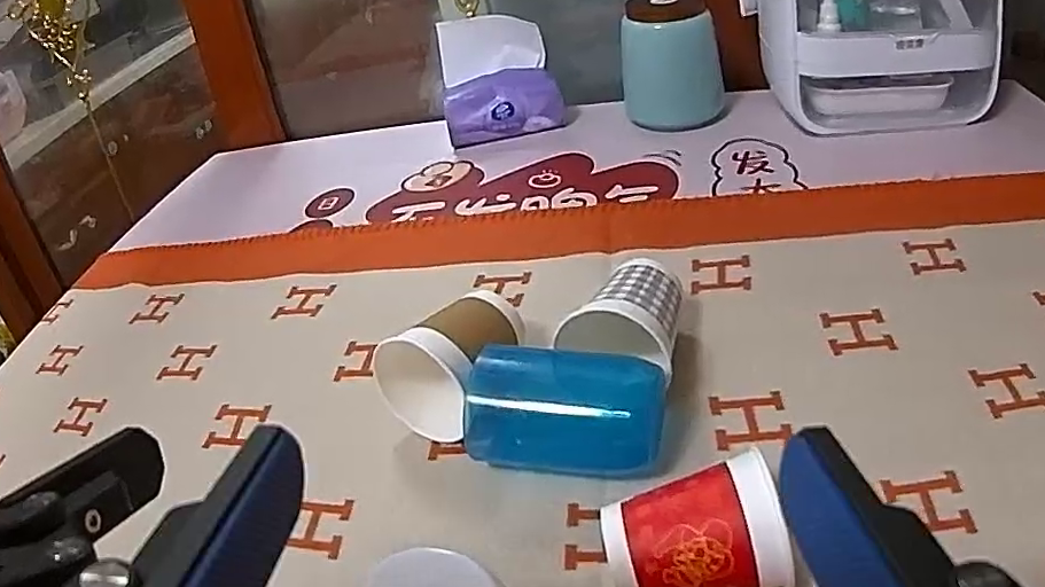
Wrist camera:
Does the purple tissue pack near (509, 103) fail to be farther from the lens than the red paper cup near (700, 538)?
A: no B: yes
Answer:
A: no
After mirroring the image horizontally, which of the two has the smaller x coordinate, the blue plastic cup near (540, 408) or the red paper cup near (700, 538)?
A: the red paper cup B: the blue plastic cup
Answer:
A: the red paper cup
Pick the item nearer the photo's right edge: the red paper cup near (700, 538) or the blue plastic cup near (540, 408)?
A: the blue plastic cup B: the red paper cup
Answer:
B: the red paper cup
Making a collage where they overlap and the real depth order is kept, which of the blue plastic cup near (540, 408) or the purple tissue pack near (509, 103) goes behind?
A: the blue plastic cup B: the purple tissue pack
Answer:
B: the purple tissue pack
